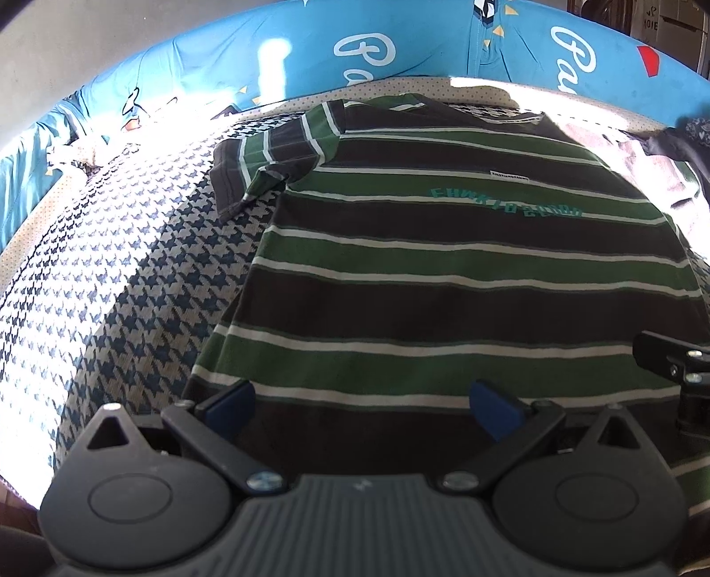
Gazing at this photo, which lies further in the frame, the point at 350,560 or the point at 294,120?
the point at 294,120

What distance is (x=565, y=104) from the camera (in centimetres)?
34.5

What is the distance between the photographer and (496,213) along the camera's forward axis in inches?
9.62

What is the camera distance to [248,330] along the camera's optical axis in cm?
19.1

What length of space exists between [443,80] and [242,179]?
0.298 m

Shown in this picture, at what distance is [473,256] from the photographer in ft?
0.717

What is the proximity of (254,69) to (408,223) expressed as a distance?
36.1 centimetres

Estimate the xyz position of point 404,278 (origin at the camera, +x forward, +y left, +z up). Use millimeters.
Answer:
(210, -26, 18)

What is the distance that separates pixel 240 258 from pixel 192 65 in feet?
1.291

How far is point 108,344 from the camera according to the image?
0.200 meters

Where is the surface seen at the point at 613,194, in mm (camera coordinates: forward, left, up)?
(246, -252, 112)

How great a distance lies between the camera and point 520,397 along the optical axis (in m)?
0.155

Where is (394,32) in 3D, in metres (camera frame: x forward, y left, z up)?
(0.333, -0.044, 0.372)

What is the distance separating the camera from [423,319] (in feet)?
0.627

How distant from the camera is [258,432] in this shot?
15.7 cm

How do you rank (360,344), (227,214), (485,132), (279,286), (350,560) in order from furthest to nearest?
(485,132), (227,214), (279,286), (360,344), (350,560)

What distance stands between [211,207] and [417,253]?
204 mm

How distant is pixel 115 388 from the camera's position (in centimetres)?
18.0

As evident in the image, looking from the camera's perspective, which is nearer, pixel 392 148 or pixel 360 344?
pixel 360 344

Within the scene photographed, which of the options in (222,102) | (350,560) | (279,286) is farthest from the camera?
(222,102)

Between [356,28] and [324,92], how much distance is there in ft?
0.360

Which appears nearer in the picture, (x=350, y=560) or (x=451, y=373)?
(x=350, y=560)

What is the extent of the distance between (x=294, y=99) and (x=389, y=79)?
13.3 centimetres
